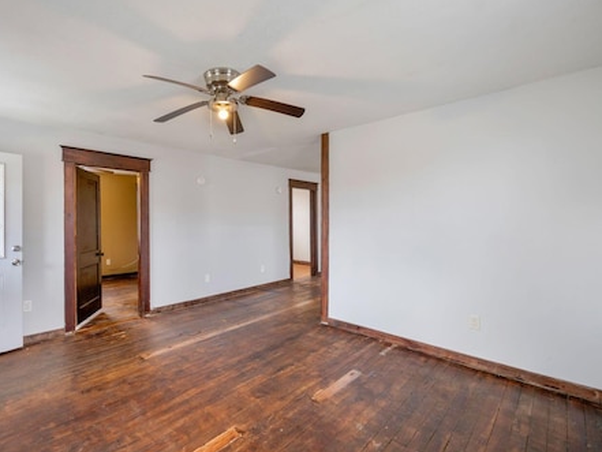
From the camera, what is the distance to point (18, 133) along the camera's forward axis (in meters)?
2.90

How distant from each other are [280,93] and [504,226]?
215cm

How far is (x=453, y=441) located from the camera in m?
2.02

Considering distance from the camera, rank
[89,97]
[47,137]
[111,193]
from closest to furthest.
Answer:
[89,97], [47,137], [111,193]

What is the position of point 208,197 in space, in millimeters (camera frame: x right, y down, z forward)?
(-1507, -454, 4815)

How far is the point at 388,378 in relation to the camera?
8.91 feet

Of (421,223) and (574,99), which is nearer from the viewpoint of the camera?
(574,99)

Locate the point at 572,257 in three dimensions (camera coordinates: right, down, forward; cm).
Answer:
(196, 23, 265)

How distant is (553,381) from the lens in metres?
2.71

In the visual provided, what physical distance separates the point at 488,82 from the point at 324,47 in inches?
57.9

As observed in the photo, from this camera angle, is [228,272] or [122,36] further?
[228,272]

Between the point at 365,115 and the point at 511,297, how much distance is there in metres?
2.05

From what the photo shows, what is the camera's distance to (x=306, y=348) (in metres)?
3.22

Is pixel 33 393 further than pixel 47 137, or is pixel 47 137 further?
pixel 47 137

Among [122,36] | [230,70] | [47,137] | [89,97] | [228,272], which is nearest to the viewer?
[122,36]

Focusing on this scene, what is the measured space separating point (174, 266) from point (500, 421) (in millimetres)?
3826

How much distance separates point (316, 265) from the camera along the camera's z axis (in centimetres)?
730

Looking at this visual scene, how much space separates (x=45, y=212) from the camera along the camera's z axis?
312 cm

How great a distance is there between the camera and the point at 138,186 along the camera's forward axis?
3.94 meters

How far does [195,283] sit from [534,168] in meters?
4.15

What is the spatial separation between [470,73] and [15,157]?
4.06m

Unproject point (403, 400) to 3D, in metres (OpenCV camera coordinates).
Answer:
(0.70, 1.25, 2.41)

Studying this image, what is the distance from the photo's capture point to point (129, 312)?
4.15 metres
